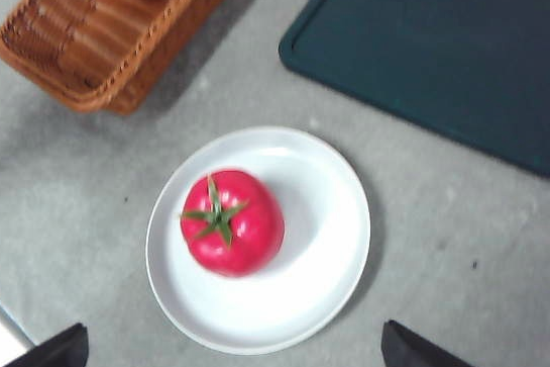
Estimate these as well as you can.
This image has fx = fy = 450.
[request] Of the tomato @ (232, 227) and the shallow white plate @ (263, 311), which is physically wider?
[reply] The shallow white plate
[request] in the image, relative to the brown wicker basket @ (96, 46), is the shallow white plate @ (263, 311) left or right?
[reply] Right
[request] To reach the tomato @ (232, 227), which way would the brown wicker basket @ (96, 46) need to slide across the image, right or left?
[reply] Right
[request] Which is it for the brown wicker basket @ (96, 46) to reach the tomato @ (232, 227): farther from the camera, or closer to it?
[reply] Closer
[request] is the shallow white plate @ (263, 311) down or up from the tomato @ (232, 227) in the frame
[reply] Down
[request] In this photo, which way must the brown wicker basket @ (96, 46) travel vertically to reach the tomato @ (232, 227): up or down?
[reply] Down
